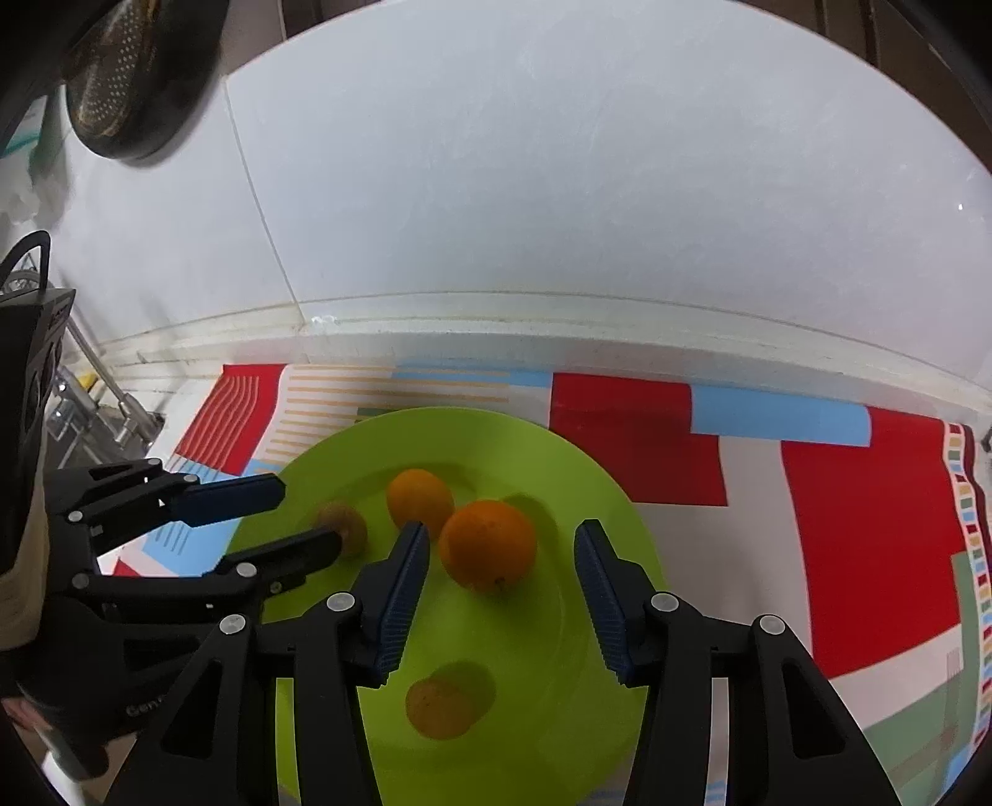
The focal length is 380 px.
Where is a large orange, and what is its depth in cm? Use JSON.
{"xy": [487, 547], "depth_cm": 14.1}
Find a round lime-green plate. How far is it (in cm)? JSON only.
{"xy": [559, 726], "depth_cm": 11.1}
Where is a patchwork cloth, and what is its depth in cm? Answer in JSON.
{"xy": [818, 547], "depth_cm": 14.9}
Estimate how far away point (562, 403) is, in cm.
21.7
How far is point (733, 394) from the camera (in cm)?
20.5
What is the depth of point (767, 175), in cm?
12.3
